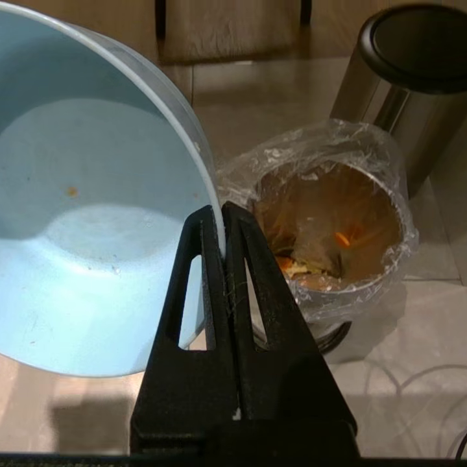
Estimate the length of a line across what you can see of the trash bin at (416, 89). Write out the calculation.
Real size: about 20.4 cm
Endpoints: (355, 49), (463, 120)
Size in pixels = sqrt((463 - 355)^2 + (120 - 49)^2) = 129 px
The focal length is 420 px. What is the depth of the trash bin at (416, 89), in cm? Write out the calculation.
Distance from the camera = focal length * real size / size in pixels = 420 * 20.4 / 129 = 66.4 cm
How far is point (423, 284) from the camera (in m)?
0.779
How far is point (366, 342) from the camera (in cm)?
73.1
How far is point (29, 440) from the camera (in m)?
0.692
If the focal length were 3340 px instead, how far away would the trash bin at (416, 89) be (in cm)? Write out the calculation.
Distance from the camera = focal length * real size / size in pixels = 3340 * 20.4 / 129 = 528.2 cm
